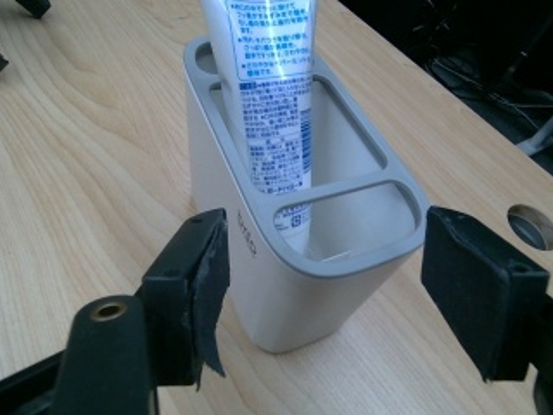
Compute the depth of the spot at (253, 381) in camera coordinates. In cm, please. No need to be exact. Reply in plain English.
The camera is 21cm from the spot at (253, 381).
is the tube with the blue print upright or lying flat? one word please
upright
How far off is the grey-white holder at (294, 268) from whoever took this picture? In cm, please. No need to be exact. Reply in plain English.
Maybe 13cm.
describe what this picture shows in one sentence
a white holder with a grey divided rim stands on a light wood table with a white and blue tube inside it, and a black gripper's fingers are on either side.
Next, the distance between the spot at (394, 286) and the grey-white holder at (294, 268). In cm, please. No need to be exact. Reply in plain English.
Around 16cm.
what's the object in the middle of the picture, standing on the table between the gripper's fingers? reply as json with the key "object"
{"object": "toothbrush holder"}
